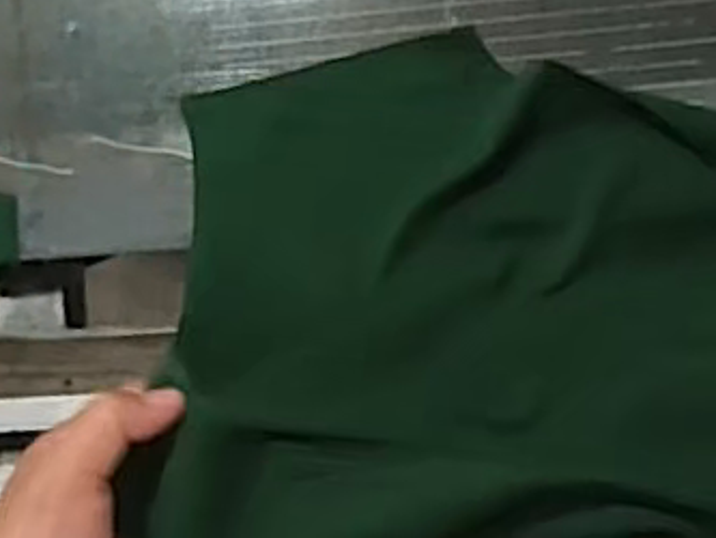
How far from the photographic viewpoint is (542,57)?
23.09 inches

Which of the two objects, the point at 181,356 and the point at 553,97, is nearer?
the point at 181,356

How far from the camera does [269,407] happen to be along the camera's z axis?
49.4cm

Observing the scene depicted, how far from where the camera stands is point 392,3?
0.60 metres

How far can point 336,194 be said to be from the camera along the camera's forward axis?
594 mm

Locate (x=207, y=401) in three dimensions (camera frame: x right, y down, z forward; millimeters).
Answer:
(-61, 53, 485)

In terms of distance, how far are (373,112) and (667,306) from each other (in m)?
0.17

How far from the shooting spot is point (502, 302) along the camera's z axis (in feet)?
1.91

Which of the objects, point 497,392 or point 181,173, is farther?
point 181,173

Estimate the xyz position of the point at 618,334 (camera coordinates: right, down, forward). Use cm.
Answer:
(12.3, 3.1, 57.1)

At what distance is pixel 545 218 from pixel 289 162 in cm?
13.1

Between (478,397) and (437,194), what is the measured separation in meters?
0.11

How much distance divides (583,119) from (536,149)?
1.05 inches

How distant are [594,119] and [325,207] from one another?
0.14 m

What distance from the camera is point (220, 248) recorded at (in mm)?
589

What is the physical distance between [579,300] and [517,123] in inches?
3.56

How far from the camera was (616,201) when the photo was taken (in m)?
0.58

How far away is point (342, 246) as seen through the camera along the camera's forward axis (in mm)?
584

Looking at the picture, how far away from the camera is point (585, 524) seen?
0.52m

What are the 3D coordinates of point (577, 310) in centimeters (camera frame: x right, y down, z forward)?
(10.5, 2.0, 57.9)
